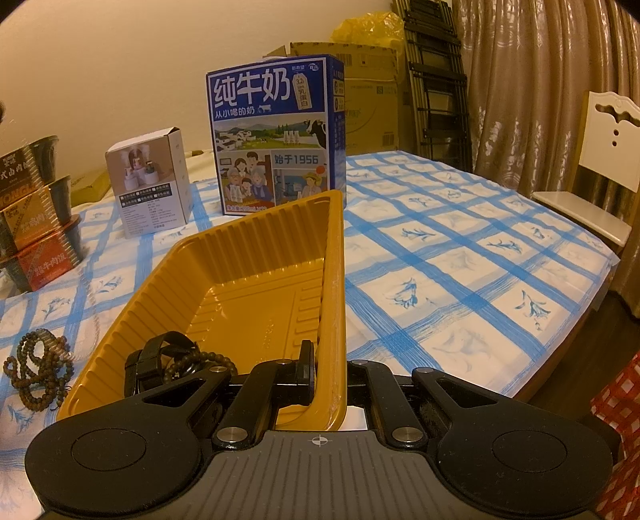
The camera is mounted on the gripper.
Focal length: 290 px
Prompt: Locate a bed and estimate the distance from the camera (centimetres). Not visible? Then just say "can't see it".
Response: can't see it

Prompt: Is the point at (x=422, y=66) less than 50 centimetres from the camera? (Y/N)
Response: N

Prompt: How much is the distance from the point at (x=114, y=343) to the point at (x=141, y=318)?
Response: approximately 4.3 centimetres

